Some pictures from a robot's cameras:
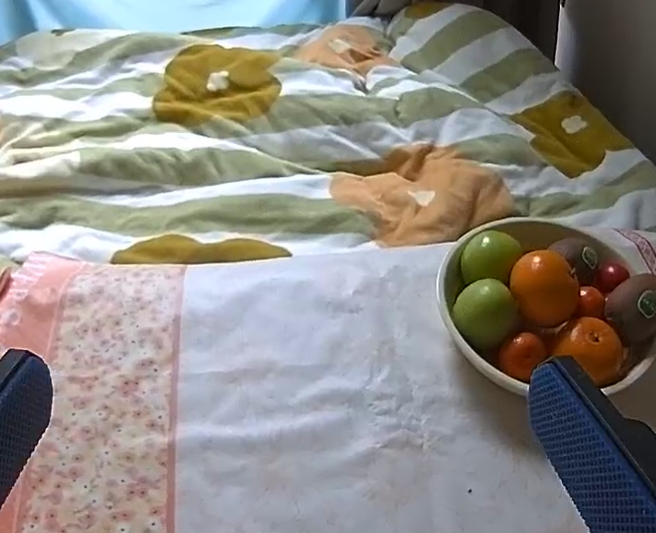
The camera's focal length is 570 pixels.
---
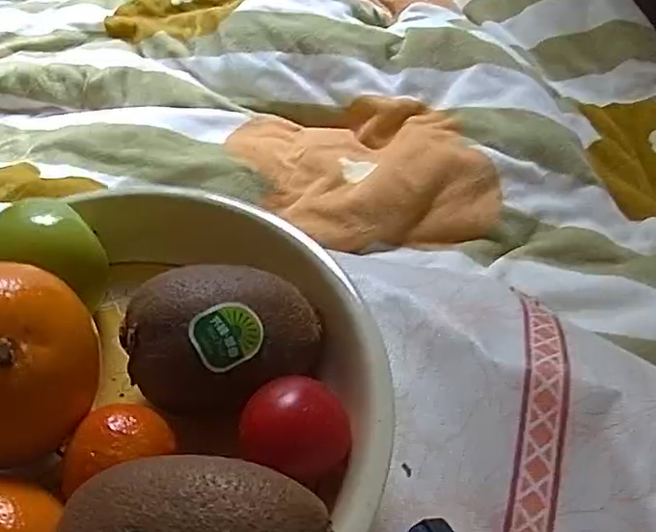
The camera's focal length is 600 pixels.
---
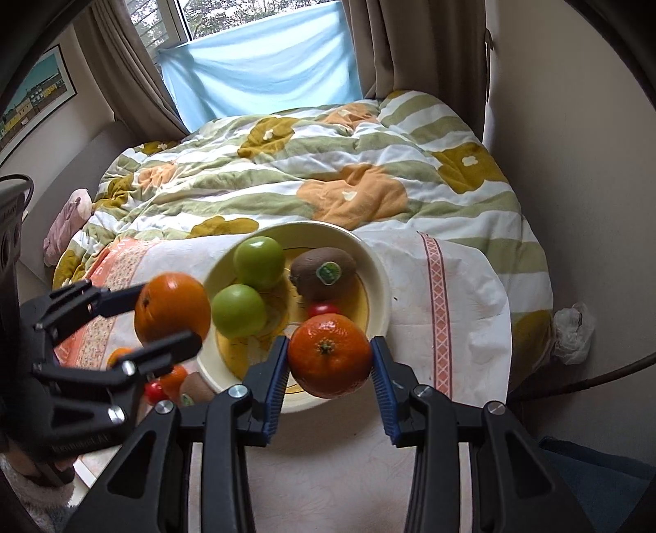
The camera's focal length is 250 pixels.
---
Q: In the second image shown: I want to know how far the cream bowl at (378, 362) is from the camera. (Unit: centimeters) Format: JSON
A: {"value_cm": 17.3}
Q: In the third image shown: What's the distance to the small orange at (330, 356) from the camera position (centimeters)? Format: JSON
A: {"value_cm": 9.8}
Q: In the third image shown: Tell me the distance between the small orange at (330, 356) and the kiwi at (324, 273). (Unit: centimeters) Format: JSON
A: {"value_cm": 12.6}
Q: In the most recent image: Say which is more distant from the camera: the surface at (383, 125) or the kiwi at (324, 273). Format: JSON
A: {"value": "surface at (383, 125)"}
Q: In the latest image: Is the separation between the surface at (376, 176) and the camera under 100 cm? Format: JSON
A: {"value": true}
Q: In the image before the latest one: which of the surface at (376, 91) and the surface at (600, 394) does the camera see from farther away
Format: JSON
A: {"value": "surface at (376, 91)"}
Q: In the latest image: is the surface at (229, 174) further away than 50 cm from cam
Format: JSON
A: {"value": true}
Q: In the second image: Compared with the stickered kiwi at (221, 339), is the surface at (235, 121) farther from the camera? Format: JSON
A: {"value": true}
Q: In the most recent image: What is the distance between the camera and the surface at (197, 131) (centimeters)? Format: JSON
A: {"value_cm": 112.6}
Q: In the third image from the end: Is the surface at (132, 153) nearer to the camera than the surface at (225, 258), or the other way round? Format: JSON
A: {"value": "surface at (225, 258)"}
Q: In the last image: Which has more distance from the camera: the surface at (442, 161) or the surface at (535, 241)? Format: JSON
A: {"value": "surface at (442, 161)"}
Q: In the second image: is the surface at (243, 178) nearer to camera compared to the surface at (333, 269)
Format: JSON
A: {"value": false}
